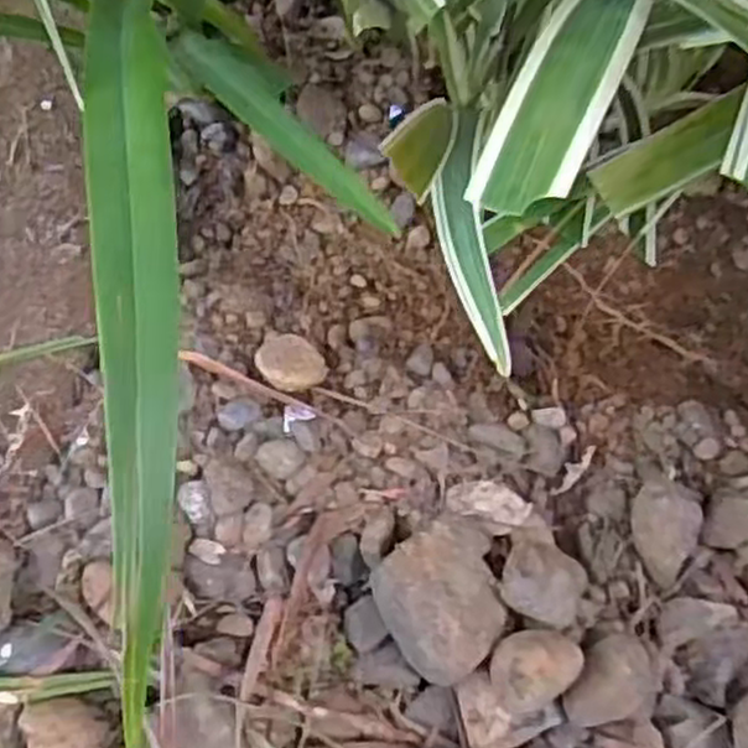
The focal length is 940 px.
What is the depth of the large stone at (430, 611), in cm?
52.4
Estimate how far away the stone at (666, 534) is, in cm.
55.0
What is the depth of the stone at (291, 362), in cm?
60.8
